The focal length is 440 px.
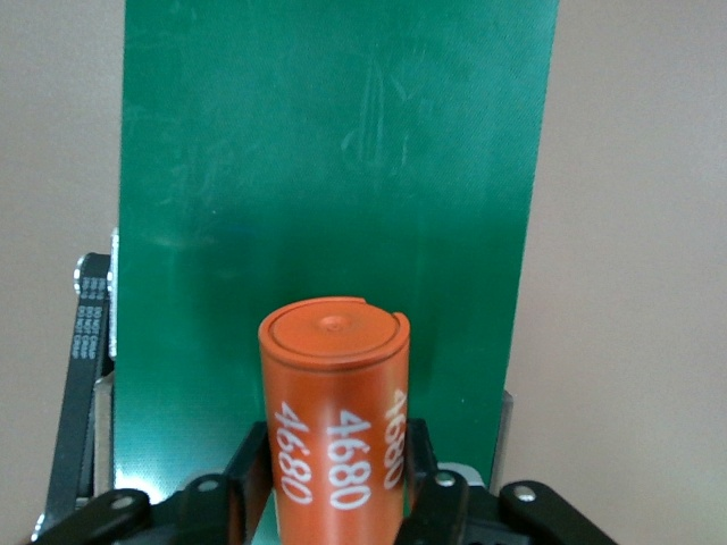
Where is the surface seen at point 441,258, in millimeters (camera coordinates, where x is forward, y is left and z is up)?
(168, -28, 7)

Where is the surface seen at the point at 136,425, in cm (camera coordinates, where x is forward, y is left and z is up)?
(16.0, 8.4, -5.4)

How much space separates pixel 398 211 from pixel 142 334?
102mm

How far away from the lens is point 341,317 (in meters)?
0.132

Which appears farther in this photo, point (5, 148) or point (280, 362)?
point (5, 148)

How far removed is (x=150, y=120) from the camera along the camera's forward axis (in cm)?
14.6

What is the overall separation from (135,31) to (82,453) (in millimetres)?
156

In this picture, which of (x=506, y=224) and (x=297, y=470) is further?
(x=506, y=224)

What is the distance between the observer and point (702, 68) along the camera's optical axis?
0.252 m

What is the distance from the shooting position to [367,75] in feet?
0.503

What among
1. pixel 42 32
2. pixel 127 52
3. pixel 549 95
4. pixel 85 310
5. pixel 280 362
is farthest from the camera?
pixel 549 95

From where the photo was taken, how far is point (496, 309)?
17.4cm

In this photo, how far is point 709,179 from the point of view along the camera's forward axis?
0.859 ft

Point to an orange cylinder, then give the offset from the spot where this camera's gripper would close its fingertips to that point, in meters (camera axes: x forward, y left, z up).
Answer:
(336, 385), offset (-0.053, -0.003, 0.035)

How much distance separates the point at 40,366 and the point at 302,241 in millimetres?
163

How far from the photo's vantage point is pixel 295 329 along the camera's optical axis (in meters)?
0.126

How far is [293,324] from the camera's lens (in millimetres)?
128

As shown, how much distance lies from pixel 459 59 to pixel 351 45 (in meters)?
0.039
